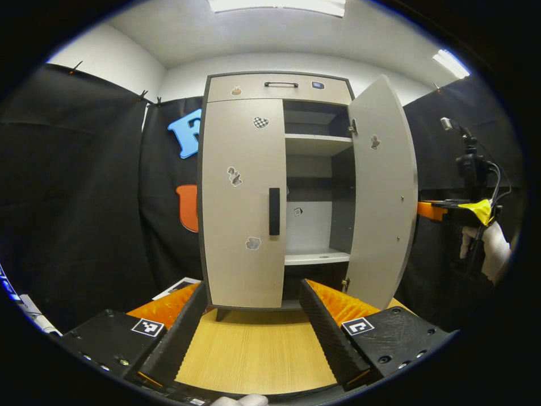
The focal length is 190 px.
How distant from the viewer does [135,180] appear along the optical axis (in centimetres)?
79.0

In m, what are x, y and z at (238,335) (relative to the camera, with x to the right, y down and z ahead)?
(-0.108, 0.568, 0.507)

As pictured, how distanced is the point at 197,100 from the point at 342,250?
1214 mm

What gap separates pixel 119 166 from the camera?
66.4 centimetres

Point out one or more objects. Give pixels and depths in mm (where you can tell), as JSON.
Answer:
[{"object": "stand", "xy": [469, 163]}, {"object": "booklet", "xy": [173, 287]}, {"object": "dark vertical handle", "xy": [274, 211], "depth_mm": 482}, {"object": "drawer", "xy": [279, 88], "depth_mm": 483}, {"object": "wooden table", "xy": [259, 351]}]

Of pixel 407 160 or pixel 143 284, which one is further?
pixel 143 284

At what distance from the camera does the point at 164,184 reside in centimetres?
89.0

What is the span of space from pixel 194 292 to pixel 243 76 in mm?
675

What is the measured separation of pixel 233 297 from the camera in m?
0.54

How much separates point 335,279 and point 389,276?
411mm

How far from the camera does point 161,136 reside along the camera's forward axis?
876mm

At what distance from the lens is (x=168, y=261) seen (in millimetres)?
921

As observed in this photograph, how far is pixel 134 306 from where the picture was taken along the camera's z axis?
64.9 cm

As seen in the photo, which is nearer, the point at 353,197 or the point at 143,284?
the point at 353,197

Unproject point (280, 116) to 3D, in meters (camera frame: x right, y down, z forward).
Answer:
(0.035, -0.296, 0.493)

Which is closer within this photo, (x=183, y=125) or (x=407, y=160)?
(x=407, y=160)

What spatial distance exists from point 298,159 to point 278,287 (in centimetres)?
58.8

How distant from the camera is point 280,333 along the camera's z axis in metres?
0.53
